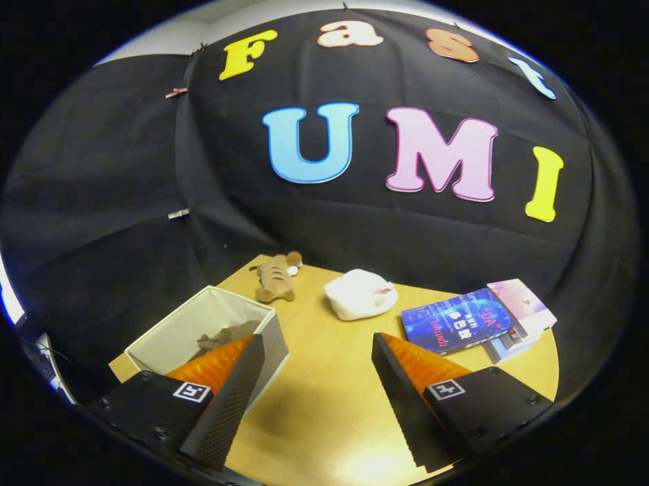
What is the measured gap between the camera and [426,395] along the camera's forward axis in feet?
0.211

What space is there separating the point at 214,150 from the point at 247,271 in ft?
2.083

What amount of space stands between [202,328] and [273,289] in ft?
0.848

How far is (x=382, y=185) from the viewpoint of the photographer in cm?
66.5

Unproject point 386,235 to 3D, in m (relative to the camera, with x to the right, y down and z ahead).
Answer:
(0.210, -0.029, 0.732)

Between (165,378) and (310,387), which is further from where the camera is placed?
(310,387)

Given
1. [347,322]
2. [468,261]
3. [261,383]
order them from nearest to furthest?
[261,383]
[347,322]
[468,261]

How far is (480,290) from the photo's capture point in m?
0.497

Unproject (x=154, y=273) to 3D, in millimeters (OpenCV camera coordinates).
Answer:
(-768, 146, 781)

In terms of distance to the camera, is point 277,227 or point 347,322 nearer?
point 347,322

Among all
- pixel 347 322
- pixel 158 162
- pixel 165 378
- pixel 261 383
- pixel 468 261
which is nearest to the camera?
pixel 165 378

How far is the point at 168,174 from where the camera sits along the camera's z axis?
0.824 meters

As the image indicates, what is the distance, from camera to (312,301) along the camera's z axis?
64.6 centimetres

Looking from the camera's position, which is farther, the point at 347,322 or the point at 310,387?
the point at 347,322

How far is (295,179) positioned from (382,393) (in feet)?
2.547

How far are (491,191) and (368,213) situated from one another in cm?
43.1

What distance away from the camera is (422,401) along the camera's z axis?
6.3 cm

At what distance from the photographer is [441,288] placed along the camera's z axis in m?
0.729

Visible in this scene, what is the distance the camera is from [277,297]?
641mm

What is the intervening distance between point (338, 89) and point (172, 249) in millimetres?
1028

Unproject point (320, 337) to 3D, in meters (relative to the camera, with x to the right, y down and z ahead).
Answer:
(-0.010, 0.269, 0.507)

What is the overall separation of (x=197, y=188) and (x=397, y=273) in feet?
3.278

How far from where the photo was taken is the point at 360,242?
777mm
